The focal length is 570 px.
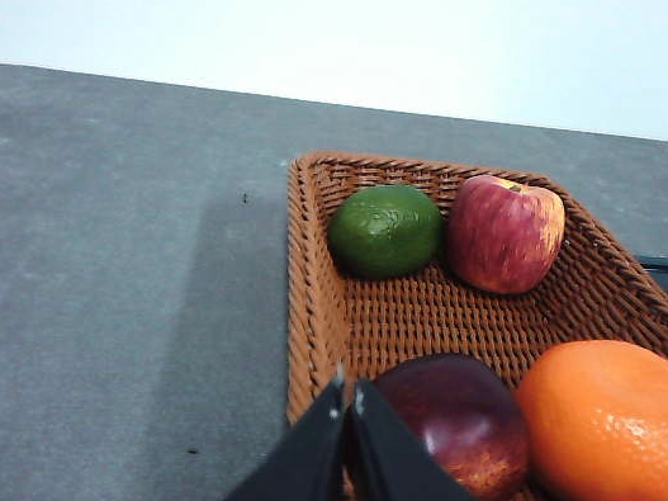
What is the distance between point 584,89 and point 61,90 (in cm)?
61.8

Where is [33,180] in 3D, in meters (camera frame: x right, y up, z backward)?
(-0.228, 0.053, -0.449)

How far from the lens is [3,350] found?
0.29m

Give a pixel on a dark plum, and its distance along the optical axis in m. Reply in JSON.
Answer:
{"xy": [463, 424], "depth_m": 0.195}

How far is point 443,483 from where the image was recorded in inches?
3.27

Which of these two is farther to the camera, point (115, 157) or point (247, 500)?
point (115, 157)

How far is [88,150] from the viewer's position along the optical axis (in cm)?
51.2

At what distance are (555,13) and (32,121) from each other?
577 millimetres

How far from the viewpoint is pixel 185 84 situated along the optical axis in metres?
0.70

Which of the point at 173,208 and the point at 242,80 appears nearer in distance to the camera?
the point at 173,208

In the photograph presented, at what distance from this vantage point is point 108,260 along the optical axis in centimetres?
37.1

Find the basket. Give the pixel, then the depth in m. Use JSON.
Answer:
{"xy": [439, 317], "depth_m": 0.344}

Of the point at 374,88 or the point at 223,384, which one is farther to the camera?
the point at 374,88

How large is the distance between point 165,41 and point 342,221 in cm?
44.5

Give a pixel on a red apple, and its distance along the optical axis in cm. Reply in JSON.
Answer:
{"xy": [505, 234], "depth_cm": 33.4}

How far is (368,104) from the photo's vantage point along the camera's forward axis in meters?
0.73

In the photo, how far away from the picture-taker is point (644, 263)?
449 millimetres

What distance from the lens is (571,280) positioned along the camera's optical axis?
353 mm

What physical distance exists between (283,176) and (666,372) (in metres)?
0.36

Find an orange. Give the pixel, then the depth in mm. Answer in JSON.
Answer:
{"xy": [616, 429], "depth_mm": 206}

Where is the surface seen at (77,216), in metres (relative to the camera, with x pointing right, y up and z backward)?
(-0.180, 0.024, -0.413)
